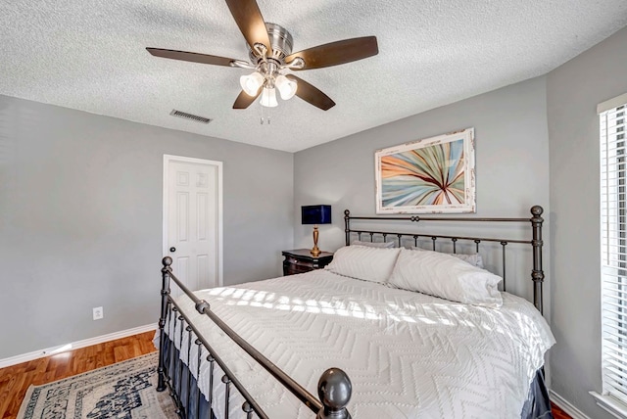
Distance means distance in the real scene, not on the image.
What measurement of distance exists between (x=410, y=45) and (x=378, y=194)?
172cm

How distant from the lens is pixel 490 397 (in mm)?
1042

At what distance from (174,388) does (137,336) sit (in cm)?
162

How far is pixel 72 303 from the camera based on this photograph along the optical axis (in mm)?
2645

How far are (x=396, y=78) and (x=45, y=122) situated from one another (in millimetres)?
3316

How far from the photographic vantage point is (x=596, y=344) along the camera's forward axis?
5.43 ft

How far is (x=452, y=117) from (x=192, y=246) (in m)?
3.41

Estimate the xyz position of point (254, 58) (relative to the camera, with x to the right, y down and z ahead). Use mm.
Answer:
(-348, -889, 1529)

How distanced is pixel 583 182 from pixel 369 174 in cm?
192

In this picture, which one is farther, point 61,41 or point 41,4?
point 61,41

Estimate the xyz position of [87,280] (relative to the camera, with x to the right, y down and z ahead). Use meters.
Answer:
(-2.37, 0.74, 2.73)

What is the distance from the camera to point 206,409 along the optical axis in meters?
1.26

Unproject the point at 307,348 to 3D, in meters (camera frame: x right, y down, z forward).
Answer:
(-0.03, 0.64, 1.20)

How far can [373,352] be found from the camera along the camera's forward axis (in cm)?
117

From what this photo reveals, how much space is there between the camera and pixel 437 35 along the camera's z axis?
5.19 feet

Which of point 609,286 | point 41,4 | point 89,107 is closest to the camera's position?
point 41,4

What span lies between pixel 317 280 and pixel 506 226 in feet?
5.51

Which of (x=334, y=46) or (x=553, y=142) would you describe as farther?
(x=553, y=142)

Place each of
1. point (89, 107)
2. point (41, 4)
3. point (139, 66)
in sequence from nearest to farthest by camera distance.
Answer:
point (41, 4) → point (139, 66) → point (89, 107)

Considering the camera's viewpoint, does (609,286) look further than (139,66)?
No

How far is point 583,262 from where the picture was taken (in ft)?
5.65

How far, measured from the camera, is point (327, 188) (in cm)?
388

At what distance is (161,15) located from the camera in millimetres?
1423
